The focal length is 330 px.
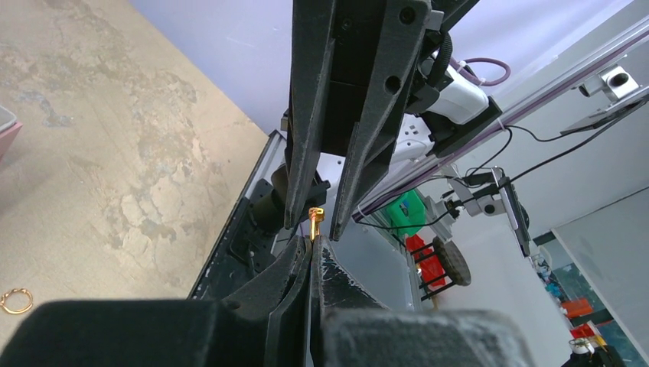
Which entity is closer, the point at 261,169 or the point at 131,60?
the point at 131,60

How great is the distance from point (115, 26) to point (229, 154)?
29.3 centimetres

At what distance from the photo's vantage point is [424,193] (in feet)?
4.036

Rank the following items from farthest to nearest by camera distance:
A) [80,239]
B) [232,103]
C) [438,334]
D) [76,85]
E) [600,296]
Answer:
1. [600,296]
2. [232,103]
3. [76,85]
4. [80,239]
5. [438,334]

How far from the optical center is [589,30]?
72.0 cm

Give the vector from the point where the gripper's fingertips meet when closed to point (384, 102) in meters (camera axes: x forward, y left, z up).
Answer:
(0.013, -0.035, 0.066)

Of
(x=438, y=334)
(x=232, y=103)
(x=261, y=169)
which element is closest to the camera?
(x=438, y=334)

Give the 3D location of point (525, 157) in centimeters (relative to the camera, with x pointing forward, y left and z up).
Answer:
(228.6, -137.2, 20.1)

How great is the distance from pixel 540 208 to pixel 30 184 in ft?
10.153

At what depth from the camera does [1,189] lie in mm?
316

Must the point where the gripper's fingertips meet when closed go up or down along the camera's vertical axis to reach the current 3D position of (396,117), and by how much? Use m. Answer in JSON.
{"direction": "up", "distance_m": 0.065}

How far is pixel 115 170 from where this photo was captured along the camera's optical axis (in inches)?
16.56

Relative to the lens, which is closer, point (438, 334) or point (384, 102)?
point (438, 334)

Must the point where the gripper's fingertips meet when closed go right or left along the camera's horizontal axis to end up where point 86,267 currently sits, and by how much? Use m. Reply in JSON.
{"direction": "left", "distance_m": 0.243}

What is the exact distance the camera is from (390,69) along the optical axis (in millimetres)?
161

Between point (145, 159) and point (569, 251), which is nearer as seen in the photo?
point (145, 159)

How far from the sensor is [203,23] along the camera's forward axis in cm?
67.6

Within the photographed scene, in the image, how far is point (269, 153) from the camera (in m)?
0.731

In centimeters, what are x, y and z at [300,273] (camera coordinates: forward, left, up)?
(9.8, 0.9, -2.6)

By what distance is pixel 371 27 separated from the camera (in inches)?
6.61

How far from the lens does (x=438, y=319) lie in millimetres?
32

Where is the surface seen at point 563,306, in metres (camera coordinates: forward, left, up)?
(2.401, -1.729, -0.889)

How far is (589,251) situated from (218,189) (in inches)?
118.28

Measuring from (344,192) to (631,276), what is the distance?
10.051ft

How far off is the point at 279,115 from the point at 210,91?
166 millimetres

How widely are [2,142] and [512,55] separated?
2.901ft

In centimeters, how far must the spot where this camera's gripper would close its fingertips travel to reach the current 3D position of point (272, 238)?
44.2
